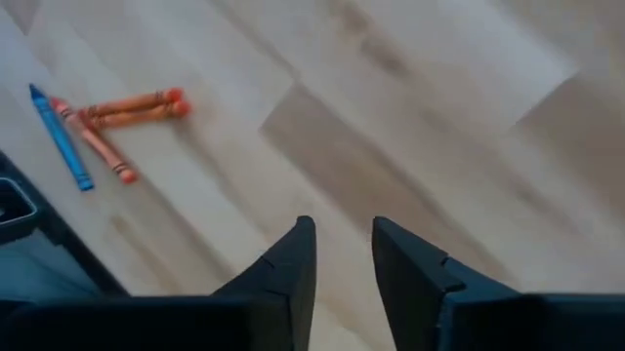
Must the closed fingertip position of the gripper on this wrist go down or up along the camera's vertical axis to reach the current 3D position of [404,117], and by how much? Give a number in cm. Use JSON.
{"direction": "up", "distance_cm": 5.0}

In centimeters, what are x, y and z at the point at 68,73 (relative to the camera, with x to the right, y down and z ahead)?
(-18.8, -7.7, 23.5)

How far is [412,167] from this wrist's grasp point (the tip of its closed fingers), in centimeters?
8.2

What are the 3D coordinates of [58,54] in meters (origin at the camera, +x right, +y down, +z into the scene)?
(-0.195, -0.091, 0.235)

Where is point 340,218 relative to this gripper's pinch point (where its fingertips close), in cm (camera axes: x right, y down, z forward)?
(0.3, 0.8, 8.4)

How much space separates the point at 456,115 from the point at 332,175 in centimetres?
7.5

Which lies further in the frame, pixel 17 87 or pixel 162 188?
pixel 17 87

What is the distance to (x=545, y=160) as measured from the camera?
0.156 meters

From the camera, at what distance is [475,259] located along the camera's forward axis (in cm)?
17.5

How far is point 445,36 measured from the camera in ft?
0.522

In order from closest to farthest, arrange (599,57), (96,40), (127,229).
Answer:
(599,57)
(96,40)
(127,229)

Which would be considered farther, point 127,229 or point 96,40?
point 127,229

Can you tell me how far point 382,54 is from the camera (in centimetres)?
16.9

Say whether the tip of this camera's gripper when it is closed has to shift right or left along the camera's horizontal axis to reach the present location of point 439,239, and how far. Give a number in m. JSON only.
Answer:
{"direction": "right", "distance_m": 0.058}

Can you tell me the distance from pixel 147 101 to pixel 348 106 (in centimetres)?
13.5

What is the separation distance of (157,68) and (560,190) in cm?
24.9

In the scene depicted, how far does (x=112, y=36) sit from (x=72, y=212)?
0.485ft

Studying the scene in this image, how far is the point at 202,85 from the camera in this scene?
0.670ft

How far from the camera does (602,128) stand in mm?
147

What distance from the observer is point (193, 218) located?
0.226 meters

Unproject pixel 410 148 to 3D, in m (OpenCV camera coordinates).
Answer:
(0.051, -0.015, 0.174)

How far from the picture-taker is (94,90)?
231 mm

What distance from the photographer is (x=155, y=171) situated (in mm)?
228

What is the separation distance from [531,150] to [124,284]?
0.994 ft

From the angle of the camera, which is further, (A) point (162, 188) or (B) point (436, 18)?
(A) point (162, 188)

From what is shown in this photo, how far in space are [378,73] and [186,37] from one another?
0.126 m

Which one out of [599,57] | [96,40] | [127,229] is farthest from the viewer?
[127,229]
